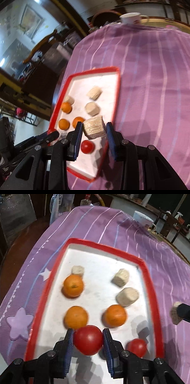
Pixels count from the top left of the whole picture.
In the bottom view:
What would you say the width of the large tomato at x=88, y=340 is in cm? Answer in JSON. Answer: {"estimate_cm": 3.1}
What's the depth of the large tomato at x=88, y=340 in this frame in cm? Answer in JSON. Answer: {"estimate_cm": 10.5}
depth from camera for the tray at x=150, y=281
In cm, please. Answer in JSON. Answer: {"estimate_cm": 23.1}
